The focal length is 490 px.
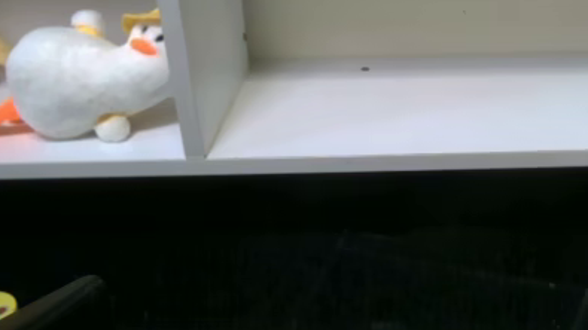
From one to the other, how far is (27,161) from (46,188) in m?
0.143

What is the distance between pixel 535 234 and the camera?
350 millimetres

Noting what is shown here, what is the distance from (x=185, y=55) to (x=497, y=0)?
0.304 metres

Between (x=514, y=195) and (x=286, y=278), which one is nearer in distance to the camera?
(x=286, y=278)

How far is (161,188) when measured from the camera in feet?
1.485

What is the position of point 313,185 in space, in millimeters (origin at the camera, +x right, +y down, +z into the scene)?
(18, 17, 432)

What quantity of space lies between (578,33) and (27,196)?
21.14 inches

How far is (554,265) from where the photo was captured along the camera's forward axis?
0.323m

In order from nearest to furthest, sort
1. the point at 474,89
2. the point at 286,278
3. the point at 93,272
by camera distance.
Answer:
the point at 286,278 → the point at 93,272 → the point at 474,89

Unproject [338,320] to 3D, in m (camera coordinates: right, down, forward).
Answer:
(0.029, 0.096, 0.307)

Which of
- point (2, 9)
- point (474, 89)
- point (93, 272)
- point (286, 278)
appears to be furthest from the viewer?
point (2, 9)

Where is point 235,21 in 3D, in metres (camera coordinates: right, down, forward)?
(-0.048, -0.121, 0.411)

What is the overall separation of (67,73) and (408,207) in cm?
26.6

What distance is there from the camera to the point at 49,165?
0.338 m

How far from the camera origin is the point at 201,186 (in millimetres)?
448

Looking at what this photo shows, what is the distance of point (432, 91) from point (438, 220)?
10.8 cm

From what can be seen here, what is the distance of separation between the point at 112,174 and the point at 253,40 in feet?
0.662

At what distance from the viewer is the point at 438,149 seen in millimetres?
315

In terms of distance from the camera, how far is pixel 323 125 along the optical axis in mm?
356

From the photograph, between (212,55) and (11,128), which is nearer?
(212,55)

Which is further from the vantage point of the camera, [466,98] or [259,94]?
[259,94]

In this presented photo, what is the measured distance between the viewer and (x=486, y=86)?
39.5 centimetres

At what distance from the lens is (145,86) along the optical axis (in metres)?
0.340
